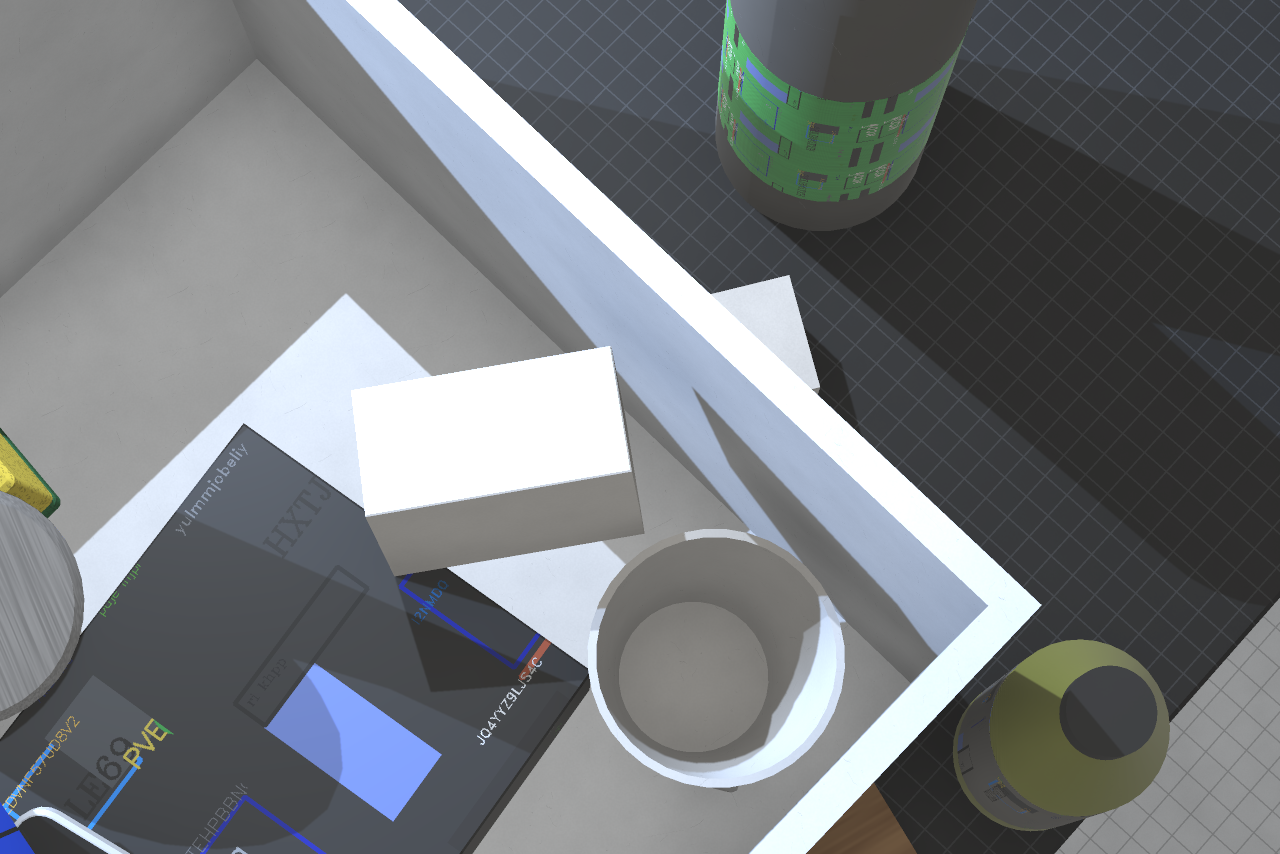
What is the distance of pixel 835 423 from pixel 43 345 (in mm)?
384

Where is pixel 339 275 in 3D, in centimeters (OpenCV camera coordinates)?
(-12.4, -6.3, 99.9)

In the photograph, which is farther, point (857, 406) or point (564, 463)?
point (857, 406)

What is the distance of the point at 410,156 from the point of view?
920mm

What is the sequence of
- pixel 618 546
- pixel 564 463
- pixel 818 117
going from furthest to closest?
pixel 618 546 > pixel 818 117 > pixel 564 463

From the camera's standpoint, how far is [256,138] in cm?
101.2

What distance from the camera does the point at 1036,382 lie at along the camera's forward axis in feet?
3.26

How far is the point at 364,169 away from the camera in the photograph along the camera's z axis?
1.01 metres

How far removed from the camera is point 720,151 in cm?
100.4

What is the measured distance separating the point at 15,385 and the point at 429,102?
269 mm

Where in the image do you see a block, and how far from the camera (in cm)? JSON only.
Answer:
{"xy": [497, 461], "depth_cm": 81.4}

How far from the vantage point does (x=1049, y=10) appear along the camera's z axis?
3.372 feet

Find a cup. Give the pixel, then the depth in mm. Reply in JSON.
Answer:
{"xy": [716, 658], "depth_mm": 928}

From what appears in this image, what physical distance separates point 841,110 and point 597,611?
19.8cm

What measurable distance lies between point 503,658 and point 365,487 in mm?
88

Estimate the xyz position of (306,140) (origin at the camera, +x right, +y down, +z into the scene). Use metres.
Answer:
(-0.139, -0.120, 1.012)

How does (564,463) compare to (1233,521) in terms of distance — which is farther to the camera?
(1233,521)

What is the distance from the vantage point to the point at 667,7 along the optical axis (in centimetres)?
102.8

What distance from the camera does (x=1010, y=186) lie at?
1.01m
